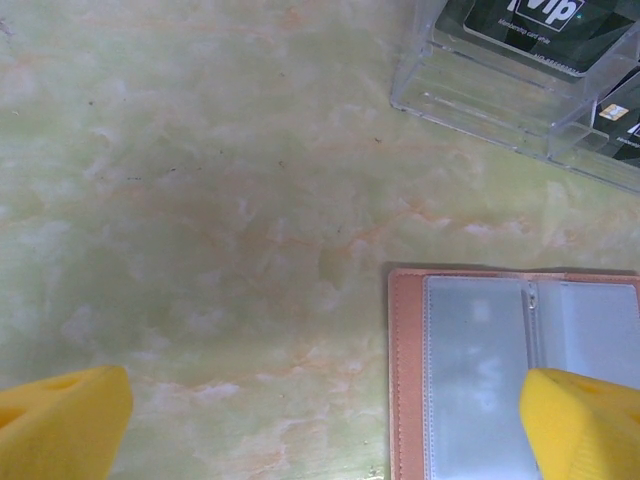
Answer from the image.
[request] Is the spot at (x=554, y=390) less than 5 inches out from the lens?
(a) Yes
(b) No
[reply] a
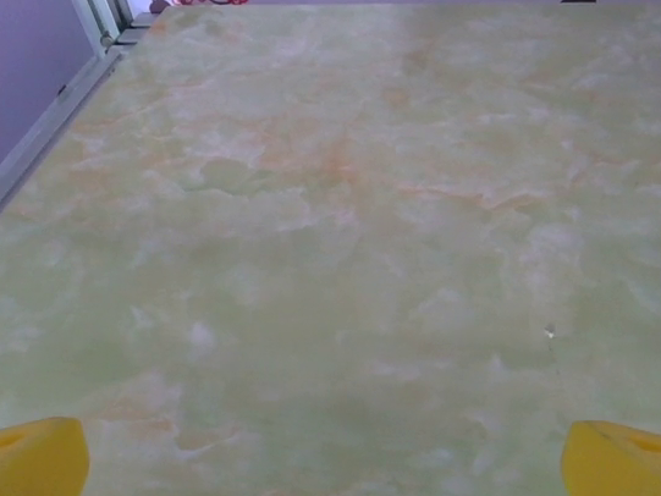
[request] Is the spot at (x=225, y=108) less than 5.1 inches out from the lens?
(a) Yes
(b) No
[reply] b
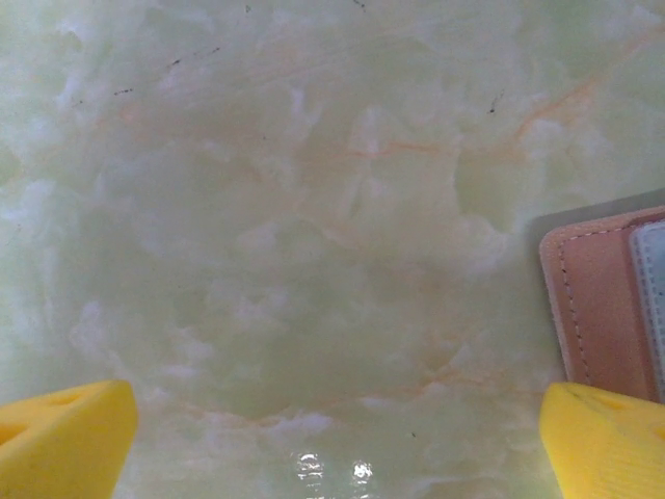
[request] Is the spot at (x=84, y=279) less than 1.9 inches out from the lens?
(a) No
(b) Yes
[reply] a
